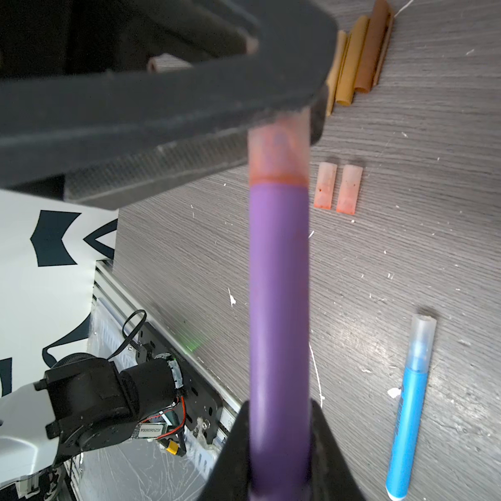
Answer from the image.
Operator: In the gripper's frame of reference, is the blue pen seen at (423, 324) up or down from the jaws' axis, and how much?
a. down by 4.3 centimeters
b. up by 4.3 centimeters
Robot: a
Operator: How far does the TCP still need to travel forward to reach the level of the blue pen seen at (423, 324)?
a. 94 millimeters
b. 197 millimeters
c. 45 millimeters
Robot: a
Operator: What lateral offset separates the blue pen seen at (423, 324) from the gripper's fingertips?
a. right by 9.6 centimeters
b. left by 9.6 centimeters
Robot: a
